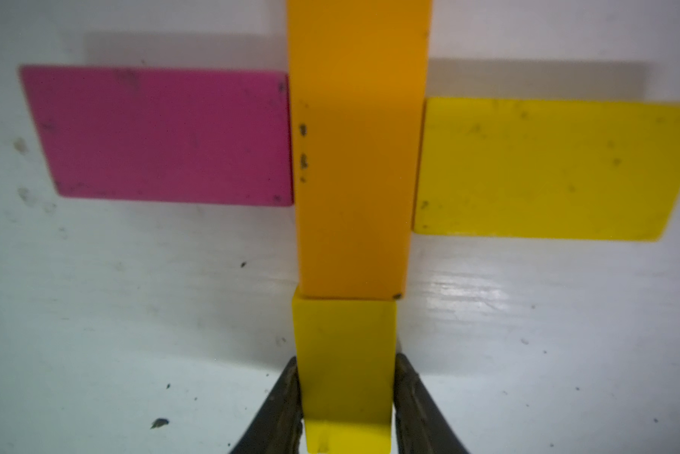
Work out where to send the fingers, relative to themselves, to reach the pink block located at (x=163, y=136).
left 4.3 cm, then up 7.8 cm, then back 0.1 cm
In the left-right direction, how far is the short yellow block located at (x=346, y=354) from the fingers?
left 0.1 cm
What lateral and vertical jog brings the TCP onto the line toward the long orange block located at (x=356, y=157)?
right 0.2 cm, then up 7.4 cm
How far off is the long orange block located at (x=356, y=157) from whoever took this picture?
5.9 cm
